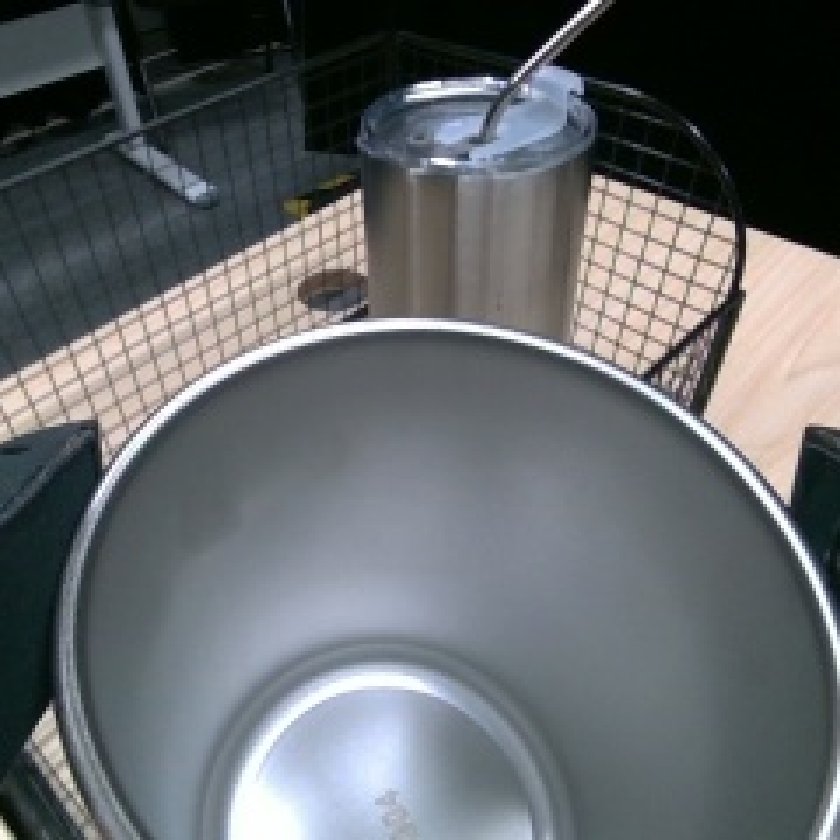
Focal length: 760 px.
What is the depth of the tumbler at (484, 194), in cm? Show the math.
Real size ≈ 8.1 cm
Endpoints: (363, 179), (585, 208)
Size in pixels = √((585 − 363)² + (208 − 179)²) = 224 px
Distance = focal length × real size ÷ size in pixels = 760 × 8.1 ÷ 224 = 27.5 cm
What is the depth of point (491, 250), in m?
0.266
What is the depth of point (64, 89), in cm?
213.5
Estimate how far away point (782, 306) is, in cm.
47.9
